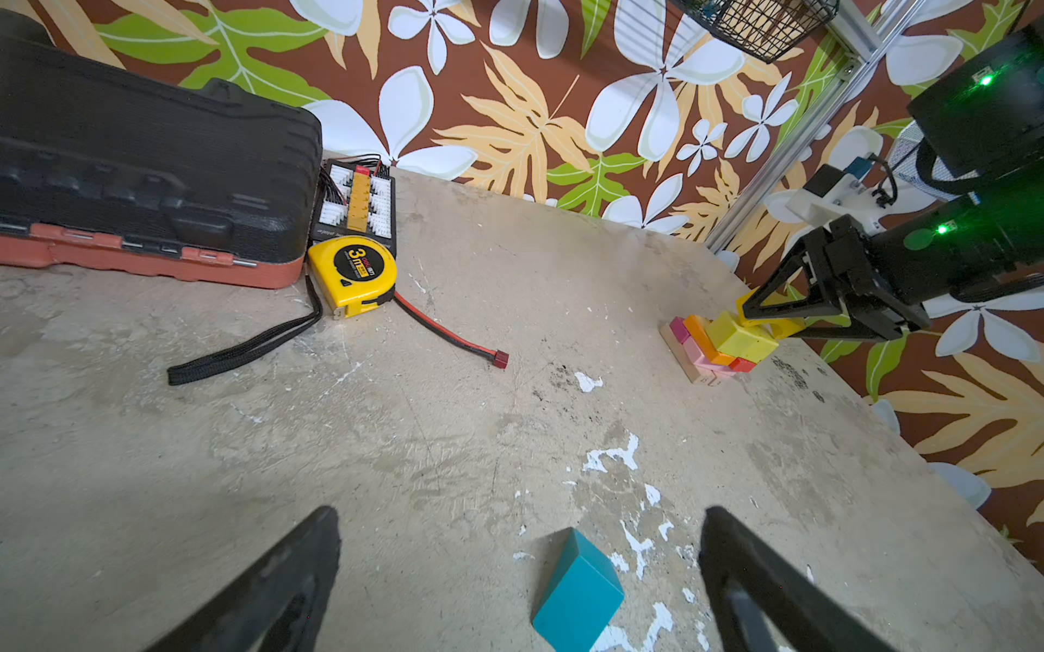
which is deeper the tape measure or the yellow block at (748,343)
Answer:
yellow block
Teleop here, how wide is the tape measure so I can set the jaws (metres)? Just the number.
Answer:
0.056
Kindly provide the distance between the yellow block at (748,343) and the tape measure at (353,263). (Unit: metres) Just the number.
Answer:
0.377
